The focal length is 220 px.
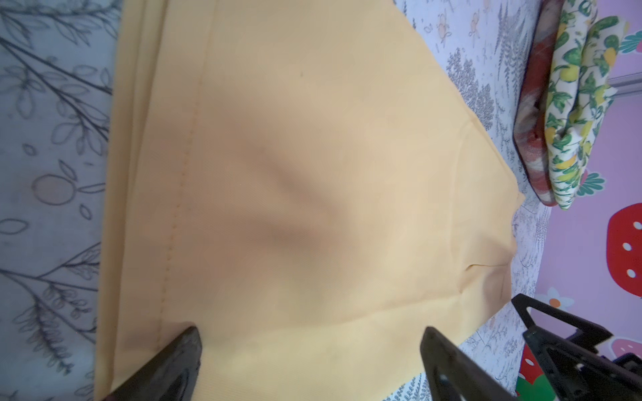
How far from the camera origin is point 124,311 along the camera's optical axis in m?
0.082

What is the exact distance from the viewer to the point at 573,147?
0.260 meters

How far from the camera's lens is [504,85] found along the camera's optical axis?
273 mm

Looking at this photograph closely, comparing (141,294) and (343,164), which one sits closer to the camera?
(141,294)

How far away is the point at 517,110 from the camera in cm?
30.8

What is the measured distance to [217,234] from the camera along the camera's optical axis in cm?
9.7

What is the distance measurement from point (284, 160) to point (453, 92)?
0.587ft

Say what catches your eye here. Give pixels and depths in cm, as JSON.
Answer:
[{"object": "plaid skirt", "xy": [532, 104], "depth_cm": 29.3}]

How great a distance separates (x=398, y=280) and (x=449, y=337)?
0.113m

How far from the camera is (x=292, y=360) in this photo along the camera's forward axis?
0.122m

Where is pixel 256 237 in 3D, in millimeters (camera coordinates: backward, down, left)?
(-106, 12, 26)

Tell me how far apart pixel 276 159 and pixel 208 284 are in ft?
0.196

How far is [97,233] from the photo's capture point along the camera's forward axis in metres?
0.077

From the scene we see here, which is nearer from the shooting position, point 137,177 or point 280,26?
point 137,177

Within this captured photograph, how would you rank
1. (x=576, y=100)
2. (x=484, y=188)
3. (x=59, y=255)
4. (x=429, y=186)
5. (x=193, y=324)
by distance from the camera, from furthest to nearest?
(x=576, y=100) → (x=484, y=188) → (x=429, y=186) → (x=193, y=324) → (x=59, y=255)

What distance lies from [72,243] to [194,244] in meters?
0.036

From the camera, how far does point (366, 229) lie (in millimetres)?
138

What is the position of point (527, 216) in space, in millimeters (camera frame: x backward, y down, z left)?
(-403, 9, -389)
